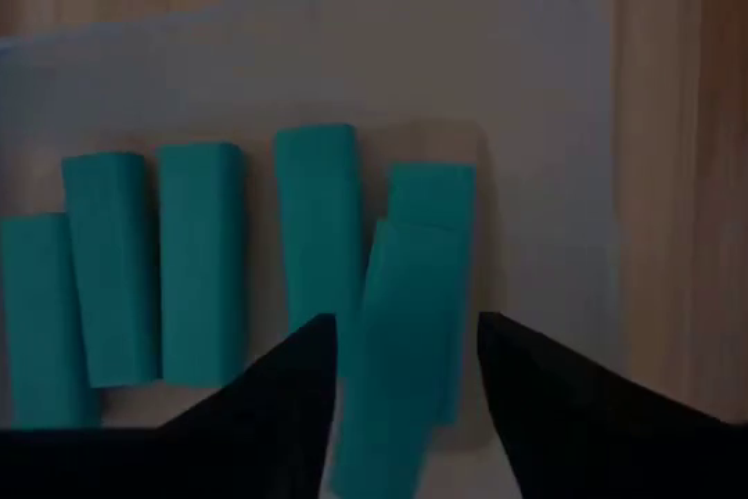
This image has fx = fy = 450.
hand-frame displacement to the cyan blocks located at (200, 264):
Left 6.1 centimeters, then up 0.6 centimeters, then forward 3.0 centimeters
fingertips to the cyan block located at (399, 345) along approach axis:
1.0 centimeters
gripper lateral delta to the cyan block located at (399, 345):
Left 0.2 centimeters
